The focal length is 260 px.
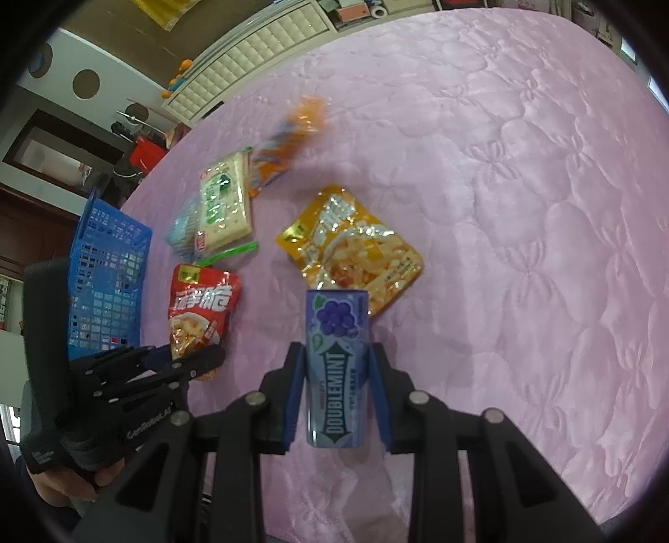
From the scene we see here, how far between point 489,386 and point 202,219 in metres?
0.25

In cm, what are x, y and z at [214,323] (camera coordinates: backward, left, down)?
(-17.3, 8.9, 3.0)

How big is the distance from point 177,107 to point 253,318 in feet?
5.79

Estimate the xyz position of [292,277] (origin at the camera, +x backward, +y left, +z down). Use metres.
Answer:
(-0.170, 0.029, -0.004)

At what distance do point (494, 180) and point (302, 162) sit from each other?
14.5 centimetres

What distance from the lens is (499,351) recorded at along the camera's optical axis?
0.10m

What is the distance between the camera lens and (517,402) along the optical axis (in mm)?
93

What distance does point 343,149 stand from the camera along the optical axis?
175 millimetres

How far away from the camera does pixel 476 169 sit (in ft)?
0.42

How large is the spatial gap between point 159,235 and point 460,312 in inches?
14.60

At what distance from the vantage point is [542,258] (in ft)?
0.33

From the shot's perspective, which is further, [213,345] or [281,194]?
[281,194]

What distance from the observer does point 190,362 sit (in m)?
0.15

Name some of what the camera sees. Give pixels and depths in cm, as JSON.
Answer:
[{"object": "Doublemint gum box", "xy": [337, 366], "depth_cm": 10.7}]

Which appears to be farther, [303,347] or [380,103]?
[380,103]

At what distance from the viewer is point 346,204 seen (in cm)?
16.1

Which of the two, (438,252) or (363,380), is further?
(438,252)

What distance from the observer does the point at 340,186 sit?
167 mm
